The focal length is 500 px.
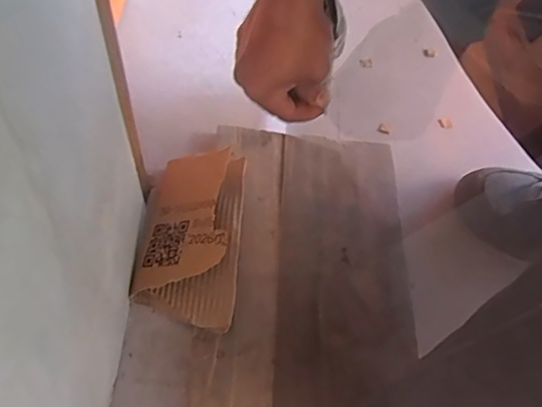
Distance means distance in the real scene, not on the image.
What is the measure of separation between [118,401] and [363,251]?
28.9 cm

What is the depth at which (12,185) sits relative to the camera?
238mm

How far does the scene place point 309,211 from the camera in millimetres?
566

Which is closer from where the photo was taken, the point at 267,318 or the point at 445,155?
the point at 267,318

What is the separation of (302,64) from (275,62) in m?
0.023

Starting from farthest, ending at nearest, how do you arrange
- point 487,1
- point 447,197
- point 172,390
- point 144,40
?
point 144,40 → point 447,197 → point 172,390 → point 487,1

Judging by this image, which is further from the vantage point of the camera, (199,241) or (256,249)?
(256,249)

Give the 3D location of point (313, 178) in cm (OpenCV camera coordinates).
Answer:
(5.1, -3.0, 60.0)

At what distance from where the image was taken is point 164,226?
53.5 centimetres

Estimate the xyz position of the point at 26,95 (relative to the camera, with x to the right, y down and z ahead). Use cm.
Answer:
(-12.4, -5.4, 25.2)

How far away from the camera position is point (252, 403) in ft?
1.492

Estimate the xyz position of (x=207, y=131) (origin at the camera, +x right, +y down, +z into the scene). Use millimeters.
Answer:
(-83, -92, 643)

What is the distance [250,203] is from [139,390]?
23.1cm

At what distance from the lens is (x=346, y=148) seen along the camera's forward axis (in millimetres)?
633

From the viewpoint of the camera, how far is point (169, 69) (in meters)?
0.698

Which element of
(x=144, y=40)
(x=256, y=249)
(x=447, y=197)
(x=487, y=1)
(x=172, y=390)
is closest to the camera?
(x=487, y=1)

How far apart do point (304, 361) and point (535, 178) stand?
0.350 m

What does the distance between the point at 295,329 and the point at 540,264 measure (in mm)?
237

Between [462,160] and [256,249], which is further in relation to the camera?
[462,160]

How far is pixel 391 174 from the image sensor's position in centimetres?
61.5

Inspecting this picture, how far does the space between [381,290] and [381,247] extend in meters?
0.050

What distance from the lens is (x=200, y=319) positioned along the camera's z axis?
0.491 metres

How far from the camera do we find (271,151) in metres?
0.618
